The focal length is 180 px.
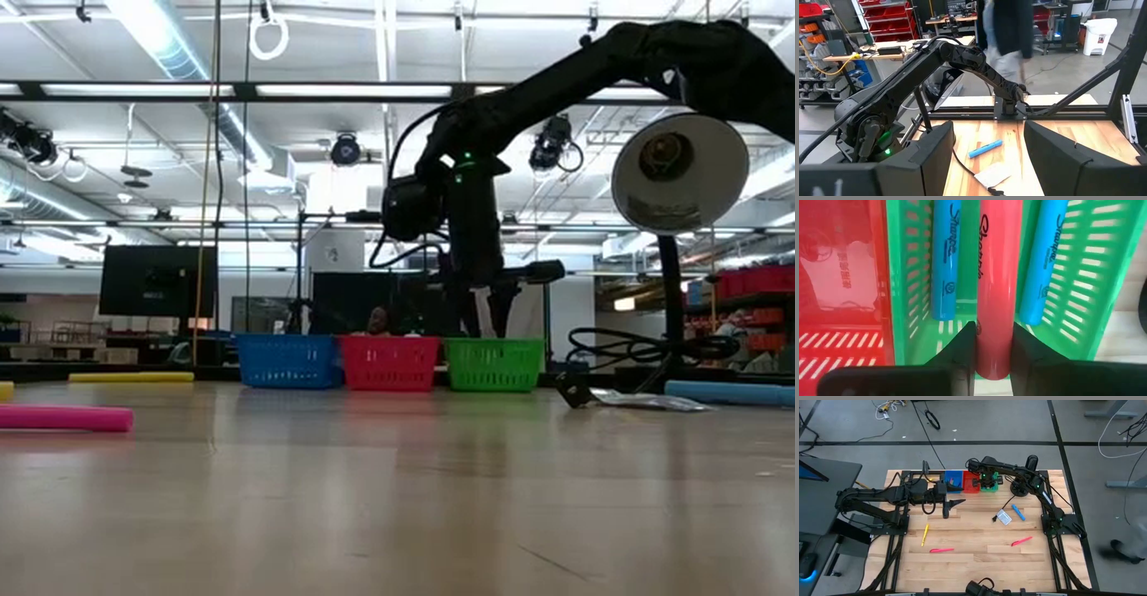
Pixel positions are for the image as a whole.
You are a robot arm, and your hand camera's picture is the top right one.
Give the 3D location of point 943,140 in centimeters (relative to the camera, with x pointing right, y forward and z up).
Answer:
(-1.4, 8.0, -1.8)

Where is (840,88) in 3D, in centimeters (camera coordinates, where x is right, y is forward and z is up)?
(-192.8, 250.8, 16.1)

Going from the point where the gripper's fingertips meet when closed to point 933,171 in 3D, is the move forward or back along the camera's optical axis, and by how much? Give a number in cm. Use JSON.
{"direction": "back", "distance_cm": 4.0}

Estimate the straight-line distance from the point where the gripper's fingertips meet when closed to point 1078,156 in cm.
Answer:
5.4

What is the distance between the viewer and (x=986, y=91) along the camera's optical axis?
8.653 ft

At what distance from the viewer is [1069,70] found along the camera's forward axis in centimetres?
293.6

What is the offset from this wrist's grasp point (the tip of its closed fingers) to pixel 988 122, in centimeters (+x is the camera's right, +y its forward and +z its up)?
(4.5, 58.3, -6.9)

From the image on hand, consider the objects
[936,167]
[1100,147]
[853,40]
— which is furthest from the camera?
[853,40]

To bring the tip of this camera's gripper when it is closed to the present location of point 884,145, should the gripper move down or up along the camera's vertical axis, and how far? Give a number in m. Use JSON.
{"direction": "down", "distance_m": 0.056}

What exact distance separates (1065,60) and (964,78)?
1.965 m

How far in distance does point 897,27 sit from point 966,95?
3.190 meters

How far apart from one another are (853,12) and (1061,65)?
477.4 centimetres

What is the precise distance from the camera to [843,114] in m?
0.263

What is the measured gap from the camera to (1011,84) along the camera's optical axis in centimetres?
60.6

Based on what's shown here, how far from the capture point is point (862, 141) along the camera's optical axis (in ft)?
0.840

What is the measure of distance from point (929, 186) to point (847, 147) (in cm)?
27.9

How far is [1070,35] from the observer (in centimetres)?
354.7

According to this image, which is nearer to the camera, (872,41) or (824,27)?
(824,27)

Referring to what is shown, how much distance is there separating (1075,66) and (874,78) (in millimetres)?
3296

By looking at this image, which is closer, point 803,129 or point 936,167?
point 936,167

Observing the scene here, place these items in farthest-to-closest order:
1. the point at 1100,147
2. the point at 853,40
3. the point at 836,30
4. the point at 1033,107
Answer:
the point at 853,40, the point at 836,30, the point at 1033,107, the point at 1100,147

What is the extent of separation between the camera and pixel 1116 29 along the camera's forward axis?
3920mm

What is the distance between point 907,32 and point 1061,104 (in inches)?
182.44

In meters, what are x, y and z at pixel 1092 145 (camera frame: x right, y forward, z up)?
(0.368, 0.544, -0.143)

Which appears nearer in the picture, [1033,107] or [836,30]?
[1033,107]

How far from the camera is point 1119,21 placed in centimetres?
415.6

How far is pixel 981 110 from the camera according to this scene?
2.436ft
